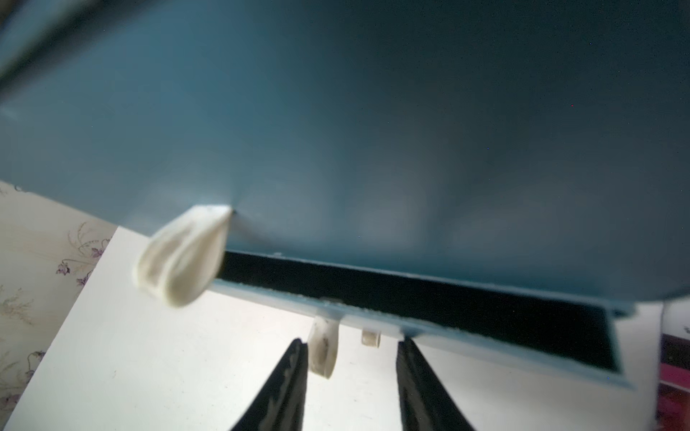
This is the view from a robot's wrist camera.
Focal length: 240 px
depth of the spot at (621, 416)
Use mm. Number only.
139
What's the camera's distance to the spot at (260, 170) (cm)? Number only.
4.5
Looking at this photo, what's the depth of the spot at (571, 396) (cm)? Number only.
14.9
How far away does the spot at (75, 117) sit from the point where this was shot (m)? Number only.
0.045
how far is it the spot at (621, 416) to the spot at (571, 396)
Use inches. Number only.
0.9
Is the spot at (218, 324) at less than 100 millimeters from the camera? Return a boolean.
false
